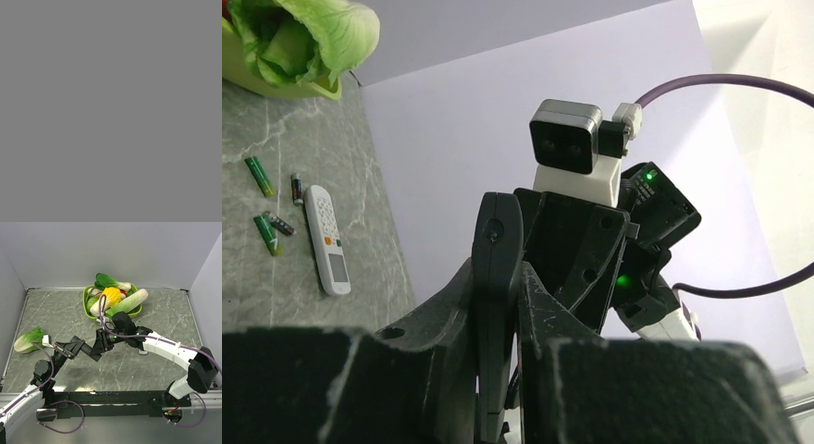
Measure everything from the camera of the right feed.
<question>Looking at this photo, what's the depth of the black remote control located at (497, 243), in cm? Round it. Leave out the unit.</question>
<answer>10</answer>
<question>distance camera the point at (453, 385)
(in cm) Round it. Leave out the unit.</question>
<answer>7</answer>
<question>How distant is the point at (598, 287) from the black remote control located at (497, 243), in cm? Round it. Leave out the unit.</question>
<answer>13</answer>
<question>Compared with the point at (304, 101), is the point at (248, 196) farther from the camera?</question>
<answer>Nope</answer>
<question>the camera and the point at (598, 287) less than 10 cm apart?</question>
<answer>Nope</answer>
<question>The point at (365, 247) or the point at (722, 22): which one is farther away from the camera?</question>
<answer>point at (722, 22)</answer>
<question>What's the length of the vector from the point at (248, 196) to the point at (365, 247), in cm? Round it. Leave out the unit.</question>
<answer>26</answer>
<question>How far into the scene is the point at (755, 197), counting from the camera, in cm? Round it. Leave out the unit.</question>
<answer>90</answer>
